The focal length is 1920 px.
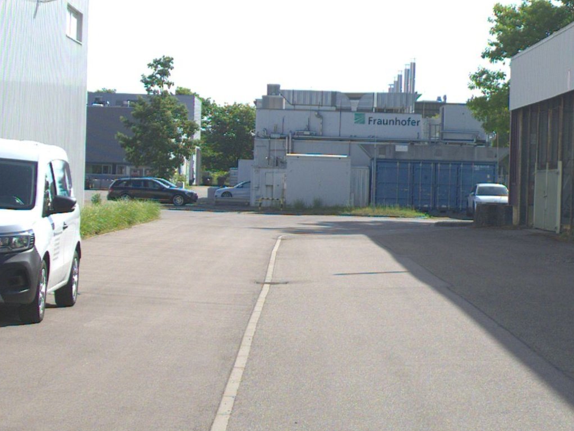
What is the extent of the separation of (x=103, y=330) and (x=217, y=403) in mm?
5426

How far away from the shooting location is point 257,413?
1281cm

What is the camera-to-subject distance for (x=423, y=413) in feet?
41.7

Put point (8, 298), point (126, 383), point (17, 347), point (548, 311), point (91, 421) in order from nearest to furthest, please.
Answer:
point (91, 421), point (126, 383), point (17, 347), point (8, 298), point (548, 311)

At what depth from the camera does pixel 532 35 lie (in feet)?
236

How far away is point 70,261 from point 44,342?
2662 mm

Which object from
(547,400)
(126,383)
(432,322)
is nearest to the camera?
(547,400)

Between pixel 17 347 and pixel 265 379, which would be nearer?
pixel 265 379

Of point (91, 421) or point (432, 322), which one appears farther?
point (432, 322)

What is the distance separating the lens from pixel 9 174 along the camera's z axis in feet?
67.3

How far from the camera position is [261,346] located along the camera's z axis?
17.7 m

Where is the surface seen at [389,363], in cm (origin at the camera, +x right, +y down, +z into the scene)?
(86, 123, 1598)

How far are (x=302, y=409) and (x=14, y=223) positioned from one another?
6060 millimetres

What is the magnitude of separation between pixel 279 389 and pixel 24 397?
6.98 feet

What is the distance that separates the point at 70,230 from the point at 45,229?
1289 millimetres

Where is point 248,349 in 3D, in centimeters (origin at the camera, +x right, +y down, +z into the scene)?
(-35, 120, 1738)

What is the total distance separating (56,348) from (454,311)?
261 inches

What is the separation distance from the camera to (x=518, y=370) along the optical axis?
1538 centimetres

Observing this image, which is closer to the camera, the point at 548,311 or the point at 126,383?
the point at 126,383

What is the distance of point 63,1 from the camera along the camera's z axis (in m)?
52.5

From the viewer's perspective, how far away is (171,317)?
2063cm

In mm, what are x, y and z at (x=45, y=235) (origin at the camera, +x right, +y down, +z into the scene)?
(-2359, 193, 18815)

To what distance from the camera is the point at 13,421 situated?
11948 millimetres
